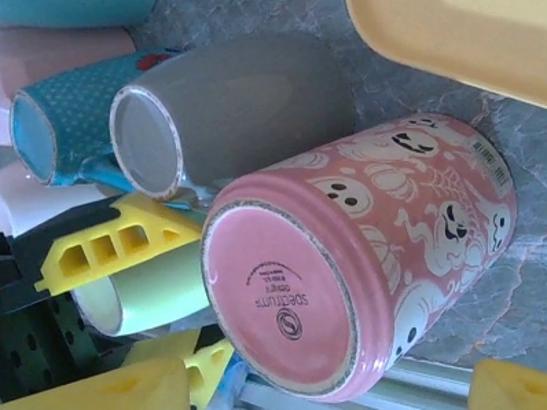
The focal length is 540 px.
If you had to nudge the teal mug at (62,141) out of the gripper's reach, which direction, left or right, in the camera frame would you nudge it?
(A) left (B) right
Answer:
(A) left
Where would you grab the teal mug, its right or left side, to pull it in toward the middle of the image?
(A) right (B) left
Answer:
(A) right
